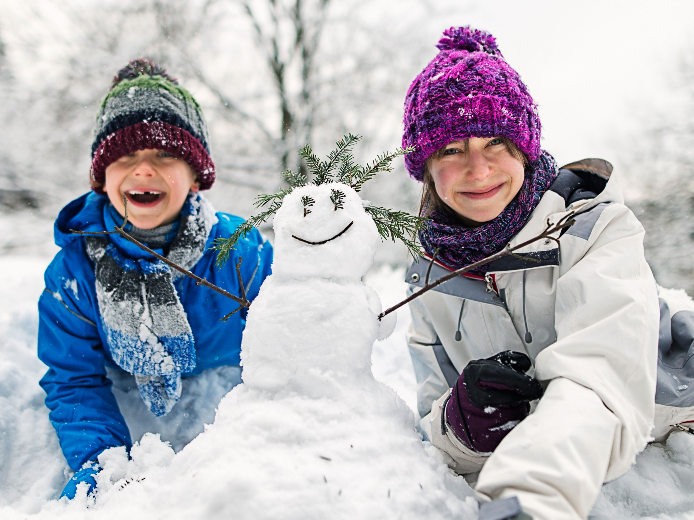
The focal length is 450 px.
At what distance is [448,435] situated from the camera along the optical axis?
147 centimetres

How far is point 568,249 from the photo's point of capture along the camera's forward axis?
162 cm

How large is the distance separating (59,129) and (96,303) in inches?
250

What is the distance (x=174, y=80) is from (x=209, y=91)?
5.09 metres

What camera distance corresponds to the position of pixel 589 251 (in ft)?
5.20

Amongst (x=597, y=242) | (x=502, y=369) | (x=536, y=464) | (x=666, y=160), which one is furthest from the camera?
(x=666, y=160)

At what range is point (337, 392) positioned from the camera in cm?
124

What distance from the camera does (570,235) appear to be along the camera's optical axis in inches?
63.8

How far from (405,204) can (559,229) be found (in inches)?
251

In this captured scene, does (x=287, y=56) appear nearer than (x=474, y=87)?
No

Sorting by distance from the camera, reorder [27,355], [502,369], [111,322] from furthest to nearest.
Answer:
[27,355] > [111,322] > [502,369]

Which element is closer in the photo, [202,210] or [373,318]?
[373,318]

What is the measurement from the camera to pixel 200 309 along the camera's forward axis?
2.39 m

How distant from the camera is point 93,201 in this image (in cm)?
242

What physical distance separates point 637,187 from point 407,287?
270 inches

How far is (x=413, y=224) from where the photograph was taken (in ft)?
4.84

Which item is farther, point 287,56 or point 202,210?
point 287,56

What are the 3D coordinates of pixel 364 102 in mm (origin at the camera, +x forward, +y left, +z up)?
(7299, -285, 2576)

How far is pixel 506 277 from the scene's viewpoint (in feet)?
5.86

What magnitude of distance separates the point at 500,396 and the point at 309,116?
6.63 metres

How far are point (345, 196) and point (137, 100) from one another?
1528mm

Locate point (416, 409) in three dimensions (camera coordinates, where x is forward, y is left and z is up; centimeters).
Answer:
(233, -36, -77)

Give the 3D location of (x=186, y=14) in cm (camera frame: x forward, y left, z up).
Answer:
(697, 252, 386)
